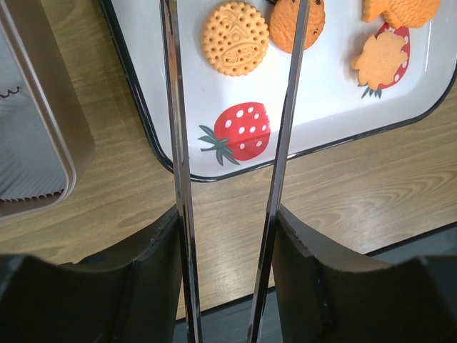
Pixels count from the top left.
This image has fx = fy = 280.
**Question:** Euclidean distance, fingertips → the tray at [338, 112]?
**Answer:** The tray at [338, 112] is 0.152 m away.

